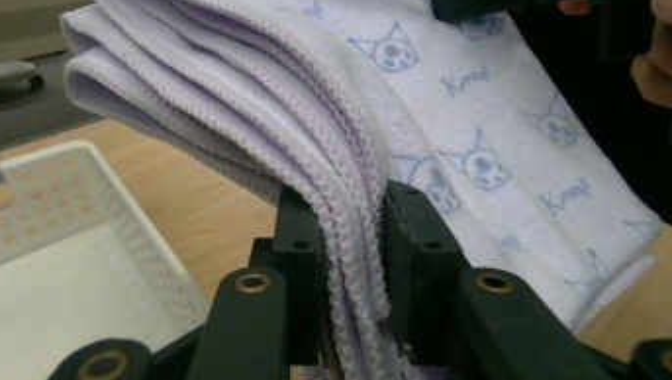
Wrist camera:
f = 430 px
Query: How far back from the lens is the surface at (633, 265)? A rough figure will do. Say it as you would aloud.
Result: seventeen centimetres
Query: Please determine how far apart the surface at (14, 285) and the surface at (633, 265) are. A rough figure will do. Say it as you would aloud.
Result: forty centimetres
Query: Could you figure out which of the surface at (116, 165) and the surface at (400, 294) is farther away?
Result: the surface at (116, 165)
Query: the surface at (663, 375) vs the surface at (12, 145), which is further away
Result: the surface at (12, 145)
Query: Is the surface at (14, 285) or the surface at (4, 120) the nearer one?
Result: the surface at (14, 285)
